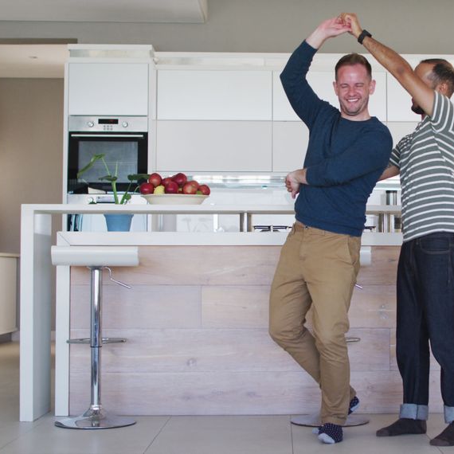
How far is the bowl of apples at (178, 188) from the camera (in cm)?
327.3
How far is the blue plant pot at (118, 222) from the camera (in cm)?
339.6
